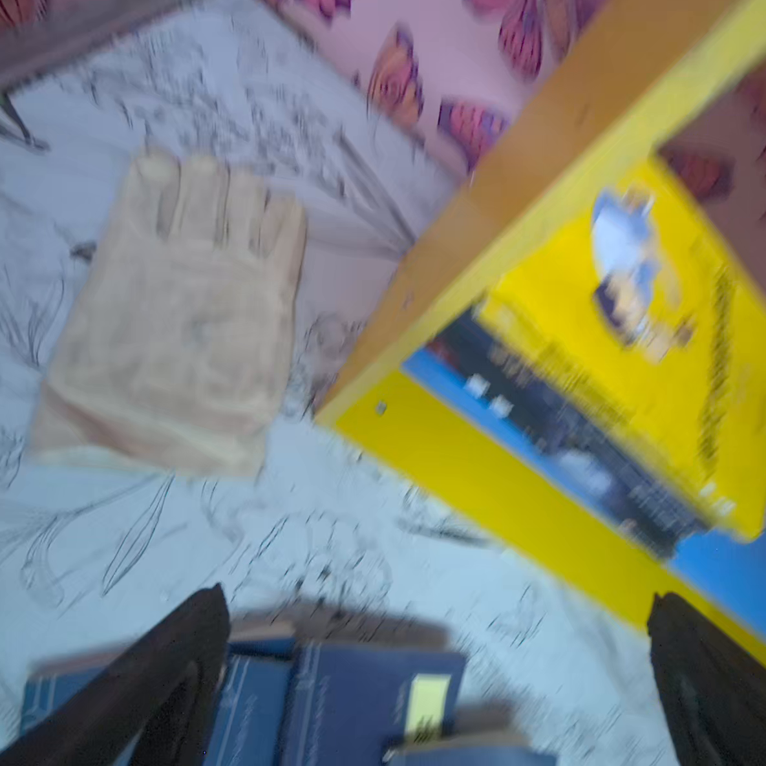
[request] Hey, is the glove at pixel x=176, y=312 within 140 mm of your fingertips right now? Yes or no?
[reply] No
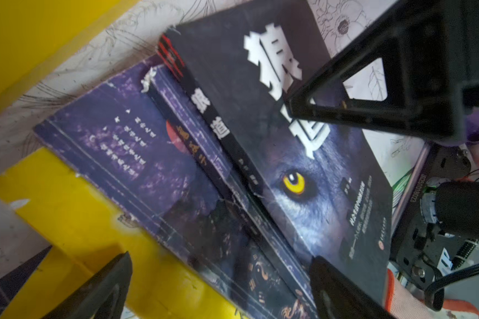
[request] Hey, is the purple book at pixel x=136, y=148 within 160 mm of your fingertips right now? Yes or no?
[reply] Yes
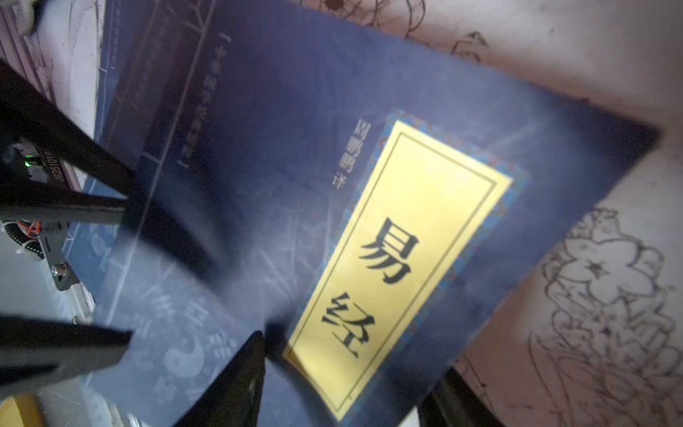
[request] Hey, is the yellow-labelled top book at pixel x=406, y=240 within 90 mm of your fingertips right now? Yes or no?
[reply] Yes
